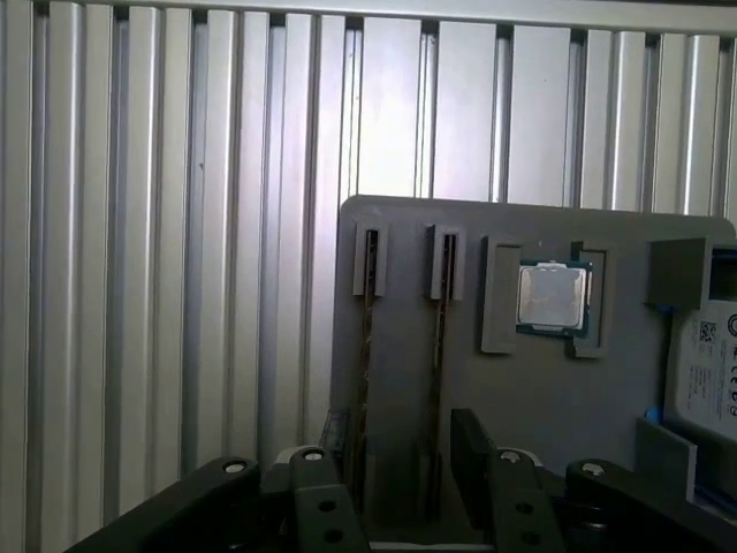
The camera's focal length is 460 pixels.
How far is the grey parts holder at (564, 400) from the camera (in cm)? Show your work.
Physical size ≈ 17.1 cm
Edge pixels: (333, 357), (662, 374)
Size in pixels = √((662 − 333)² + (374 − 357)²) = 329 px
Depth = focal length × physical size ÷ size in pixels = 460 × 17.1 ÷ 329 = 23.9 cm
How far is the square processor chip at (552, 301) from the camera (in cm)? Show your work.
Physical size ≈ 3.6 cm
Edge pixels: (550, 335), (555, 262)
Size in pixels = √((555 − 550)² + (335 − 262)²) = 73 px
Depth = focal length × physical size ÷ size in pixels = 460 × 3.6 ÷ 73 = 22.7 cm
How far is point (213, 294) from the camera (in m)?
0.235
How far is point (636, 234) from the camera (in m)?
0.232
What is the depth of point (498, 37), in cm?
23.7
